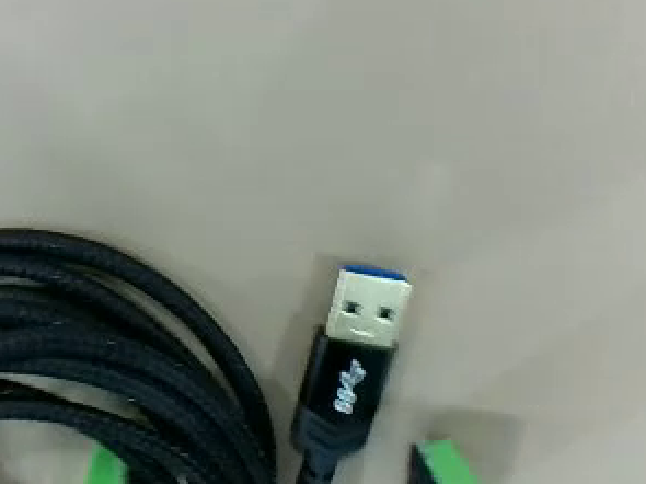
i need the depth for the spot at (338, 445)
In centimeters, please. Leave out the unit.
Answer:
14.0
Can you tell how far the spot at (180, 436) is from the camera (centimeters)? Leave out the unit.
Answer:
13.4
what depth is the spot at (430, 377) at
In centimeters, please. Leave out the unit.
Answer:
14.5
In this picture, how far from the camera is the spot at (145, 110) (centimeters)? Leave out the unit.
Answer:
13.0
